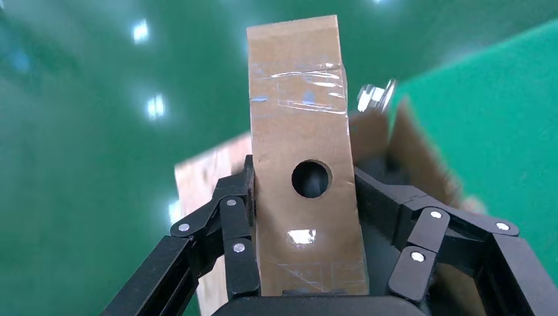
What's the distance to pixel <124, 156> from the camera position in mm? Leave out the unit.
670

What's the distance to pixel <456, 31> from the camera position in mm? Leave out the unit.
529

What's the distance to pixel <403, 72> from the camera position in mm? Leave out the unit.
540

What's the distance to pixel <356, 74> from the camera position in mm? Leave out the unit.
562

